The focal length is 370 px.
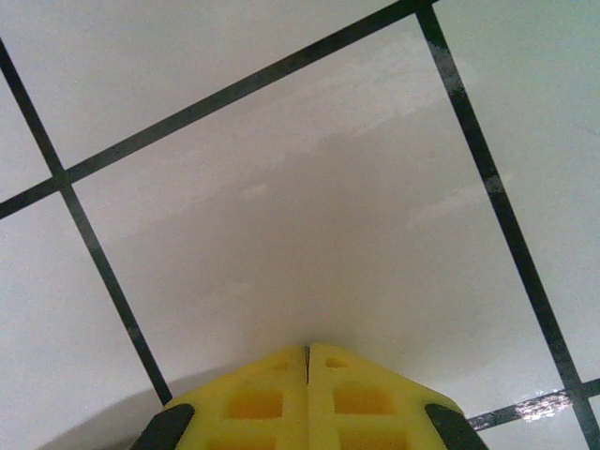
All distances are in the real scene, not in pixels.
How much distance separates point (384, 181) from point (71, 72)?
0.08 metres

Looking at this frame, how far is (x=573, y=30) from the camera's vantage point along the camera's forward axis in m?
0.08

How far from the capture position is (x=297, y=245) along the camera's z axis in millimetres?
93

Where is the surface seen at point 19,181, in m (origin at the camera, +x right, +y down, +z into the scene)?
(-0.076, -0.013, 0.100)

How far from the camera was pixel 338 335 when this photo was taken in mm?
95

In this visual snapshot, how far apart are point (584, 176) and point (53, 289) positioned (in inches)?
5.42

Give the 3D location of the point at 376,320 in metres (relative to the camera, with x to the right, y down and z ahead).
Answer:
(0.019, 0.023, 0.093)

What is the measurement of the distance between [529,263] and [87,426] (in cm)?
12.8

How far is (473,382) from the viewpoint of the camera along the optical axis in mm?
92

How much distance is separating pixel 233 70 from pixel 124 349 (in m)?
0.08

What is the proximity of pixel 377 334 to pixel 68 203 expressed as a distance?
88 millimetres

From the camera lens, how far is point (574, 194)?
3.30 inches

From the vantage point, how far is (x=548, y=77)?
0.08 meters

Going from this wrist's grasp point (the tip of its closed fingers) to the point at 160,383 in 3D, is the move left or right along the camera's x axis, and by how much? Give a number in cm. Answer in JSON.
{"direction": "left", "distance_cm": 4.1}

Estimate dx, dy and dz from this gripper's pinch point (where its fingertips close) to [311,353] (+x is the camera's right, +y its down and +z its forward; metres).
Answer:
(0.001, -0.006, -0.010)

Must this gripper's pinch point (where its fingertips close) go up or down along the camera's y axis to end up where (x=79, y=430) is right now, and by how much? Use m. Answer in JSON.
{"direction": "down", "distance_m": 0.025}

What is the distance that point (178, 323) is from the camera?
3.91 inches

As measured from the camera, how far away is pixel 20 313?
0.344 feet

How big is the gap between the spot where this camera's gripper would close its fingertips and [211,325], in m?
0.03

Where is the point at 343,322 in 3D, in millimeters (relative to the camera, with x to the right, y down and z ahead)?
(11, 24, 94)

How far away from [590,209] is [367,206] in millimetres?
50

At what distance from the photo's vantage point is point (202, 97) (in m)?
0.09
